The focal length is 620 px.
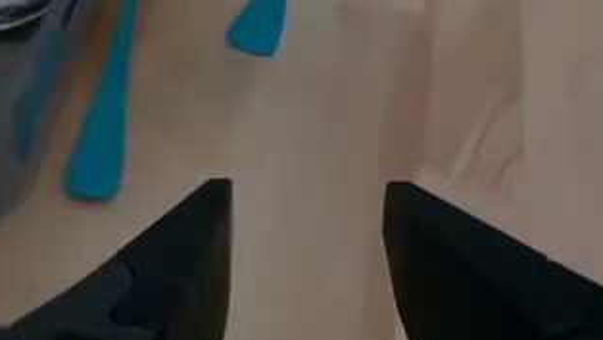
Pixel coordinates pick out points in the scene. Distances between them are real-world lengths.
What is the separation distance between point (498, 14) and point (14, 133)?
22.7 centimetres

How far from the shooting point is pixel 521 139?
0.890 feet

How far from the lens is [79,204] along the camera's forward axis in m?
0.198

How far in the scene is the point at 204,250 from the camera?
77 millimetres

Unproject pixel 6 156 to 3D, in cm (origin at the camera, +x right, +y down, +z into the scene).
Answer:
(-9.6, -0.4, 19.6)

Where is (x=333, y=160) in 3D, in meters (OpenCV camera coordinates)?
(0.011, -0.004, 0.236)

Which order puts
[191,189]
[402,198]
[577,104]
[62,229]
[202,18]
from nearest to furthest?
[402,198]
[62,229]
[191,189]
[202,18]
[577,104]

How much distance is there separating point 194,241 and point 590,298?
0.045 m

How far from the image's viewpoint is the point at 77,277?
0.188 m

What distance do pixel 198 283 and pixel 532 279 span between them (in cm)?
3.8

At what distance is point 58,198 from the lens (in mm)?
196

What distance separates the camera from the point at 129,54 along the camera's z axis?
8.95 inches

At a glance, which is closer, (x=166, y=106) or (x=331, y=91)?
(x=166, y=106)

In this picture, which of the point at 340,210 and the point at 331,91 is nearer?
the point at 340,210

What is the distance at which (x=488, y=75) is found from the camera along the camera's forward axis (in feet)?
0.928

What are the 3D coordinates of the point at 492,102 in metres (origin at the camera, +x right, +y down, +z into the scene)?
(0.083, -0.030, 0.276)

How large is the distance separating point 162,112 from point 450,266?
0.526 feet

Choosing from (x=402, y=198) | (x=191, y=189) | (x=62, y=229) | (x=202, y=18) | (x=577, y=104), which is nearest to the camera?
(x=402, y=198)

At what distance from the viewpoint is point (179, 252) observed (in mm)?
76

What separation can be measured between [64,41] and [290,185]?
99 millimetres

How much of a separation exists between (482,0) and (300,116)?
0.416 ft

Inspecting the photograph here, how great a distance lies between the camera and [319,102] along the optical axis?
246mm

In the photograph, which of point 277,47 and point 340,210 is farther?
point 277,47
